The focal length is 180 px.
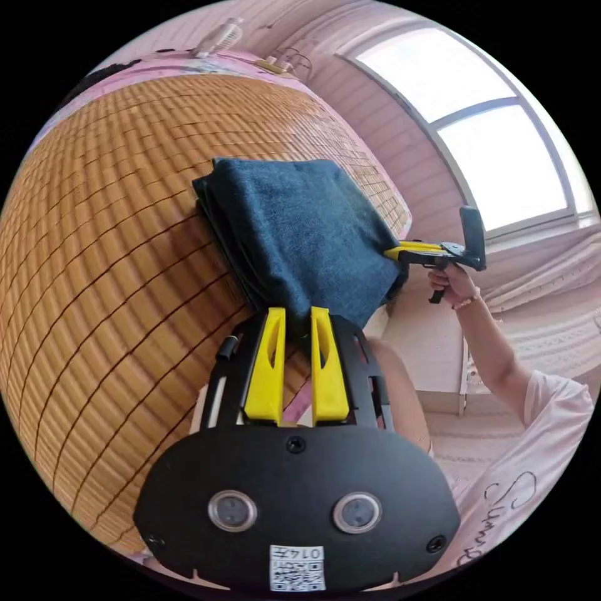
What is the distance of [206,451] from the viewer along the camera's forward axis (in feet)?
0.133

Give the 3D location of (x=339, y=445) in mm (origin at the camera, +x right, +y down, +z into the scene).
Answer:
(12, 44, 45)

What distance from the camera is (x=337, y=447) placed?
0.147 ft

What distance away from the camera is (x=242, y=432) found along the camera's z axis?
4.8 centimetres

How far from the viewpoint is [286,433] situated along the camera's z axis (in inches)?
1.93

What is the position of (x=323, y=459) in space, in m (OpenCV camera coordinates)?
(0.007, 0.047, 0.042)

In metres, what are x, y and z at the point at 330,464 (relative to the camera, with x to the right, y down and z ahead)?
(0.009, 0.047, 0.040)

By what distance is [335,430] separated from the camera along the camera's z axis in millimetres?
50

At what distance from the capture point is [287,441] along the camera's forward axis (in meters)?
0.047

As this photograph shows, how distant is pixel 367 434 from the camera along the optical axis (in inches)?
1.90

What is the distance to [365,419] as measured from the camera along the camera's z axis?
58mm

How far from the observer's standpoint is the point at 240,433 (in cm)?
4.8
